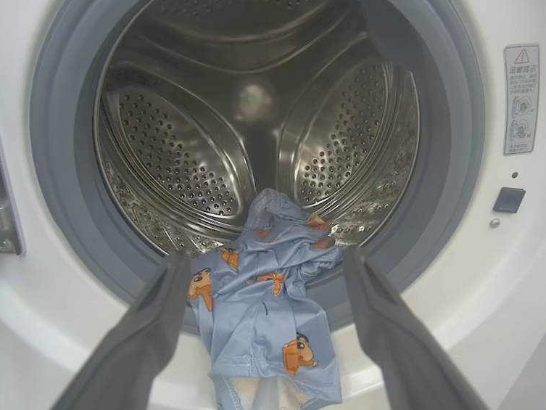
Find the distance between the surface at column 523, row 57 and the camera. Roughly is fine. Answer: Around 243 mm.
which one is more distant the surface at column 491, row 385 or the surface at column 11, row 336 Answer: The surface at column 491, row 385 is the more distant one.
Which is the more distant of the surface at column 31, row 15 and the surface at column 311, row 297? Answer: The surface at column 311, row 297 is the more distant one.
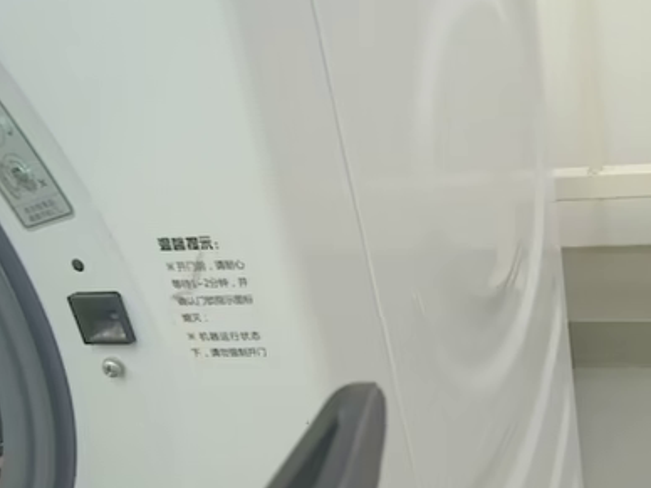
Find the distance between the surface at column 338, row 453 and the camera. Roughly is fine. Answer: Around 91 mm.
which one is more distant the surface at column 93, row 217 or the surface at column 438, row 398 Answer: The surface at column 438, row 398 is the more distant one.
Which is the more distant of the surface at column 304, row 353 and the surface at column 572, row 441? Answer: The surface at column 572, row 441 is the more distant one.
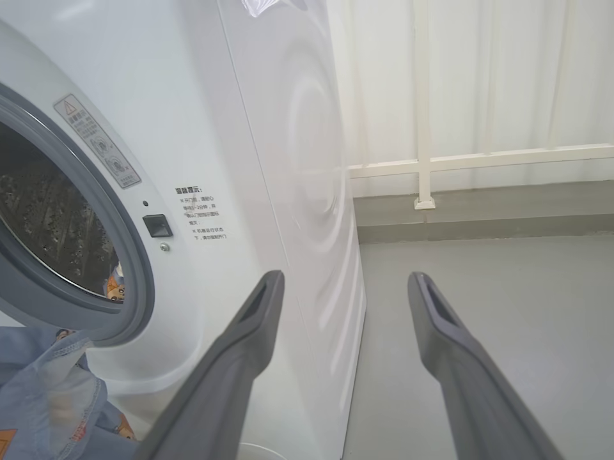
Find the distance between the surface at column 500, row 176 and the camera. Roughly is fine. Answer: Around 1112 mm.
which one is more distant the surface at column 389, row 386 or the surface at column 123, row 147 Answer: The surface at column 389, row 386 is the more distant one.
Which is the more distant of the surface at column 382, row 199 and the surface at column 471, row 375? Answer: The surface at column 382, row 199 is the more distant one.
